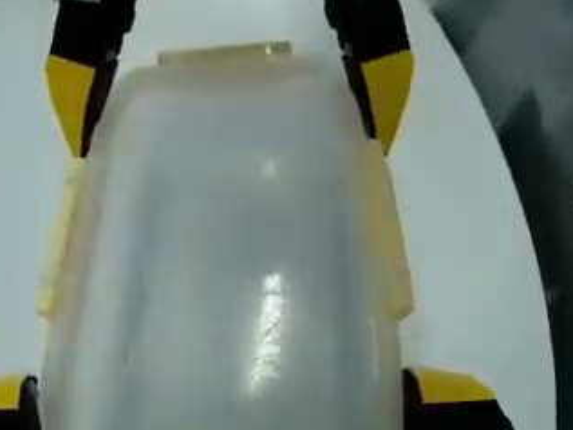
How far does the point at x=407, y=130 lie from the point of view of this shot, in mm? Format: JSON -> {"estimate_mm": 233}
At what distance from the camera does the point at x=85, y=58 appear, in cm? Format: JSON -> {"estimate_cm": 11.5}
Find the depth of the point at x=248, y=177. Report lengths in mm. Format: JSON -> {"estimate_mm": 187}
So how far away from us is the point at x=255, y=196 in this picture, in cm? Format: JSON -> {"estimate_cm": 18.2}
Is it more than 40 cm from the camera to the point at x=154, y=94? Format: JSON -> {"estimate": false}
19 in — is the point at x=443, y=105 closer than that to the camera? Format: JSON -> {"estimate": true}
